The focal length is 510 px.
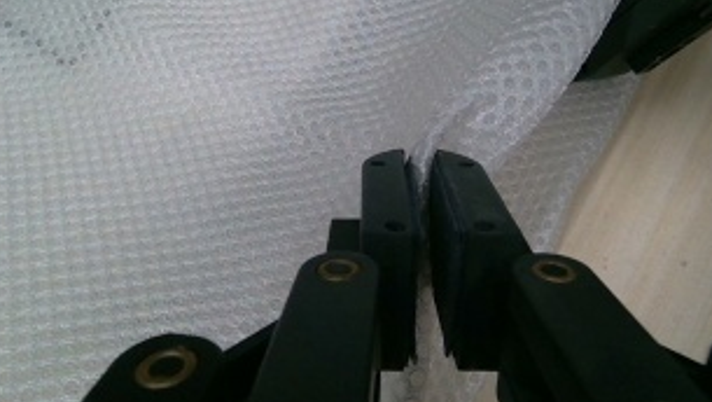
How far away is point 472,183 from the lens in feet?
0.300

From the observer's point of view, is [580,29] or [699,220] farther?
[699,220]

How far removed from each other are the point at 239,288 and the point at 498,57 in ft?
0.279

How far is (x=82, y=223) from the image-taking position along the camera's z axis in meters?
0.144

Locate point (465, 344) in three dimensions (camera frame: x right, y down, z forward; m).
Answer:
(0.018, 0.023, 0.082)

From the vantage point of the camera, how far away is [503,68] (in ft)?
0.348

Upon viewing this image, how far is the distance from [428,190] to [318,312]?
0.045 metres

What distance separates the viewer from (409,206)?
0.293ft

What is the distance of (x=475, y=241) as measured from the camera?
77mm

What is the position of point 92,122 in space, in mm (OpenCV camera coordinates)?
(-81, -24, 159)

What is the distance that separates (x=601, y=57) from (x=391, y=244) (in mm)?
80

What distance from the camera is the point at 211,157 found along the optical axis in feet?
0.496

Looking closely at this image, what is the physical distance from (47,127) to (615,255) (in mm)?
173

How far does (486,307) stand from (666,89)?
11.7 cm

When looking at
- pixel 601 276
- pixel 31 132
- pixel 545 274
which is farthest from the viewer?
pixel 31 132

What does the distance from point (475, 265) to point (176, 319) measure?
84 millimetres

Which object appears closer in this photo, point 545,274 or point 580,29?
point 545,274

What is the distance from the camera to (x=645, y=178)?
145 millimetres

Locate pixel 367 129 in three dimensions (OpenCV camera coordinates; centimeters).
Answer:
(0.4, -2.1, 15.0)

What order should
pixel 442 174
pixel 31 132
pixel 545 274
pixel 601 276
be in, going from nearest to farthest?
pixel 545 274
pixel 442 174
pixel 601 276
pixel 31 132

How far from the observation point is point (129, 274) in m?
0.136

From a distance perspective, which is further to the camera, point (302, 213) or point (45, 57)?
point (45, 57)

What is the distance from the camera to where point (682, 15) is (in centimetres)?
11.5
